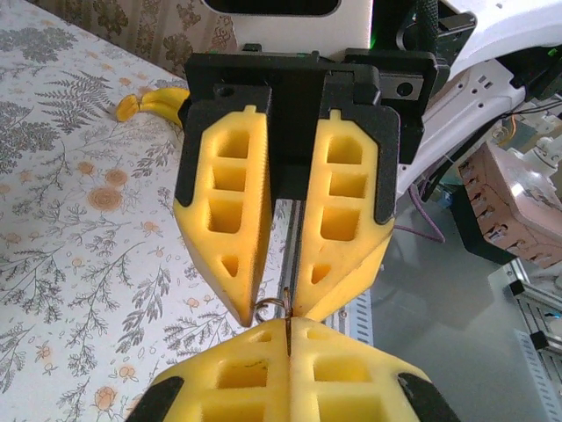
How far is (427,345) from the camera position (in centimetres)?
52.9

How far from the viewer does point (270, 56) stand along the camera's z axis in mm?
126

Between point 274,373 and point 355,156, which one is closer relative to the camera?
point 274,373

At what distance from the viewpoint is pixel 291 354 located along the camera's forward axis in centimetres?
7.1

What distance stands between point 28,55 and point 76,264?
384 mm

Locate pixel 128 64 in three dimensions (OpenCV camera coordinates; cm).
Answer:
(-28.9, -27.3, 63.1)

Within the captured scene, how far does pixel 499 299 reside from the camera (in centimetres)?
69.6

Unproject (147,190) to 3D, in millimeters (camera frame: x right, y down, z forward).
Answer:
(-191, -30, 476)

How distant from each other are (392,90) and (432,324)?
527mm

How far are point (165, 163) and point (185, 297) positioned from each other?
0.721 ft

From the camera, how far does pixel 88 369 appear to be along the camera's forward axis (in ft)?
1.050

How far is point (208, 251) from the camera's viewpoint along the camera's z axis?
0.321 ft

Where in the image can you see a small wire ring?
(270, 306)

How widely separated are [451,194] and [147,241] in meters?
0.711

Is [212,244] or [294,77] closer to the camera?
[212,244]

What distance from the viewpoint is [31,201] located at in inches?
15.49

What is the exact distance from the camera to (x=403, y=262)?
63.0cm

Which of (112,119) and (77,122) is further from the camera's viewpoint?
(112,119)
